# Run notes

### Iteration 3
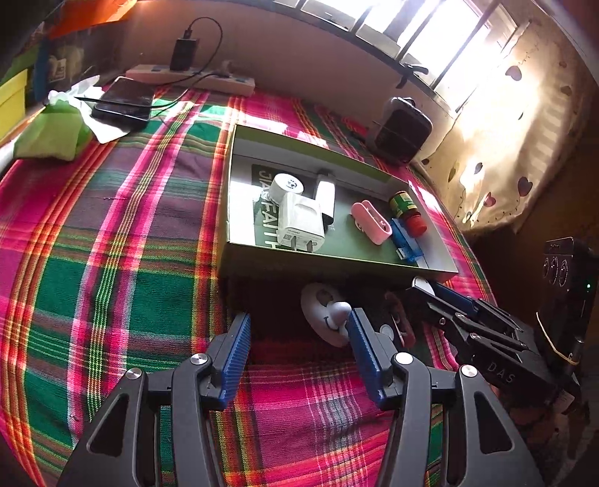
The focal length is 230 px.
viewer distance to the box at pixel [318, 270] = 14.5cm.
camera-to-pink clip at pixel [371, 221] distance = 22.3cm.

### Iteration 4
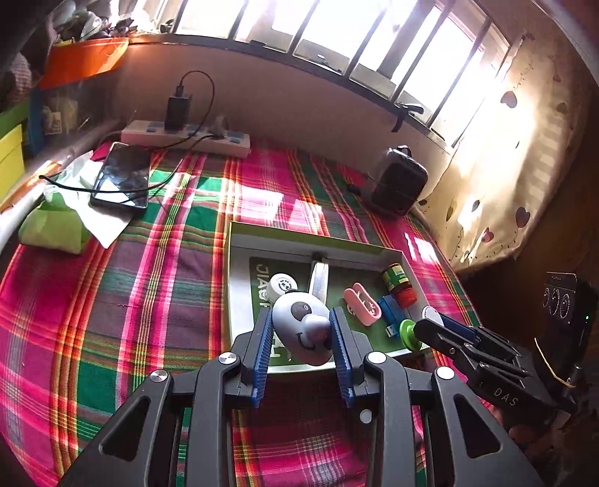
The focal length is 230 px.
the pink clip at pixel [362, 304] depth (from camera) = 24.0cm.
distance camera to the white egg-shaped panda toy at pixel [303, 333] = 11.2cm.
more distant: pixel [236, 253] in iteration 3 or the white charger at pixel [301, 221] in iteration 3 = The white charger at pixel [301, 221] in iteration 3.
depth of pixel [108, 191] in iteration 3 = 13.1cm.
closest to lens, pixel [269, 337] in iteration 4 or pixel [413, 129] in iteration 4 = Pixel [269, 337] in iteration 4.
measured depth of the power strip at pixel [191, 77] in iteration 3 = 28.2cm.
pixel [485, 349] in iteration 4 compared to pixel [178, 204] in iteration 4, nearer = Pixel [485, 349] in iteration 4.
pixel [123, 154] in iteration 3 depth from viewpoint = 15.8cm.
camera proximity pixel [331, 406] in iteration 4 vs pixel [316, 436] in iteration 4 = Pixel [316, 436] in iteration 4.
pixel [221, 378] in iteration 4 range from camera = 6.8cm.
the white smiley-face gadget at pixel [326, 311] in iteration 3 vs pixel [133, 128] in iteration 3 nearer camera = The white smiley-face gadget at pixel [326, 311] in iteration 3.
